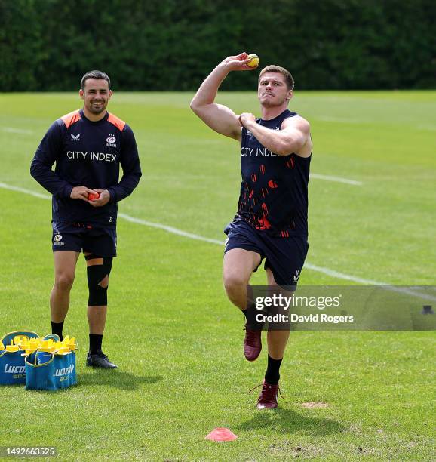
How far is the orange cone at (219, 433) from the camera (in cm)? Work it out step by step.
Opposite edges: (205, 437), (237, 437)
Real size ≈ 21.2 cm
Size in the image = 237 - 205 = 32 px
Focal length ≈ 2120 px
Distance = focal length * real size / size in the image = 2120 * 21.2 / 32 = 1404.5 cm
